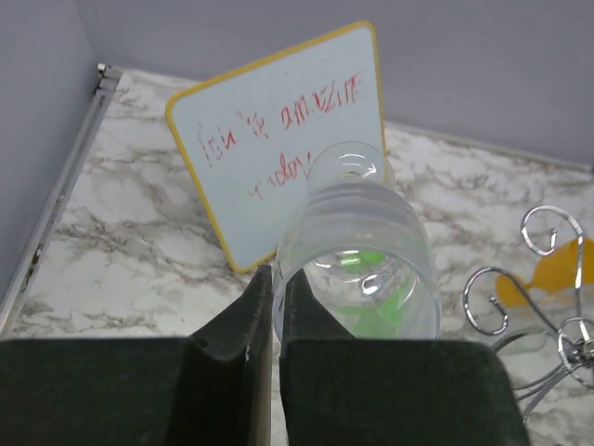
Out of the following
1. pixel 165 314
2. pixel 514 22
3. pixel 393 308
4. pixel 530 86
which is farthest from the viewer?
pixel 530 86

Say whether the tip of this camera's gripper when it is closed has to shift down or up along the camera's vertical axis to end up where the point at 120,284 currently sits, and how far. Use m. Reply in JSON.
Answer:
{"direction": "down", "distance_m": 0.067}

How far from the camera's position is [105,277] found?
54.3 cm

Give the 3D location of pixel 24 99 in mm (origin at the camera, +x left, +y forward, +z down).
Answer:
(396, 517, -183)

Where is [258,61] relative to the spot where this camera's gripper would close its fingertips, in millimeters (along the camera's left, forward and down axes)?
(46, 309, -229)

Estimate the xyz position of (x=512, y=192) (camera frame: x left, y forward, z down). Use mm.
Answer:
(-468, 795, -76)

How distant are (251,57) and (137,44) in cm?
21.5

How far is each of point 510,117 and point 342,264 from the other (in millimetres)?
784

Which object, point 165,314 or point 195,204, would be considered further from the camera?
point 195,204

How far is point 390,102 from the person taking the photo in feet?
2.497

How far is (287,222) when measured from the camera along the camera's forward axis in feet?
1.922

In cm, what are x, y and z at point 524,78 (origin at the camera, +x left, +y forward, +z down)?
(-42.6, 68.2, -28.2)

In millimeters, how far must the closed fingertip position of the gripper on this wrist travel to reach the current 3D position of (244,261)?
420

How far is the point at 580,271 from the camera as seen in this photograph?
53.5 centimetres

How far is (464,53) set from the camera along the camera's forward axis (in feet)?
2.108

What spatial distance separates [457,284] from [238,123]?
481mm

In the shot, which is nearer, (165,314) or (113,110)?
(165,314)

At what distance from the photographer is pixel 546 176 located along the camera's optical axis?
840 millimetres

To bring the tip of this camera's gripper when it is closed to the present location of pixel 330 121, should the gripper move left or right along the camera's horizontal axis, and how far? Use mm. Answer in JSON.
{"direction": "right", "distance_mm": 55}

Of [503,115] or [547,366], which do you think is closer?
[547,366]

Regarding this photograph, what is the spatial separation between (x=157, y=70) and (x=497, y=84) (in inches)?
26.41

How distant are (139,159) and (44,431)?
0.675m

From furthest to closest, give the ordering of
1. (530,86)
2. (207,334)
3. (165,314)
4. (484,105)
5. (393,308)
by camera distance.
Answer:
(484,105), (530,86), (165,314), (393,308), (207,334)

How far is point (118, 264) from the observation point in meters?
0.554

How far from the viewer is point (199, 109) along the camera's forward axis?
43.4cm

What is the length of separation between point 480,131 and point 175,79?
66.8 centimetres

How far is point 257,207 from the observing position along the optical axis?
53.9 cm
